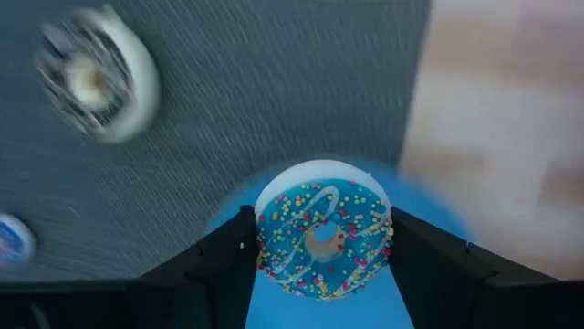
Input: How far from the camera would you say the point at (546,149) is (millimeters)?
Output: 182 millimeters from the camera.
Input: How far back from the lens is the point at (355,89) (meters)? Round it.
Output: About 0.19 meters from the camera.
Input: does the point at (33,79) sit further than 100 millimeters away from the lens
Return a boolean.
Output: true
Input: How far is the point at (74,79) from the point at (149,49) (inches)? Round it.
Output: About 2 inches, straight-line.
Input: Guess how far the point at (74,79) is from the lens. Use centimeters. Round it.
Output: Around 20 centimeters.
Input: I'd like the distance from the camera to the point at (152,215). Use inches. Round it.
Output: Around 10 inches.
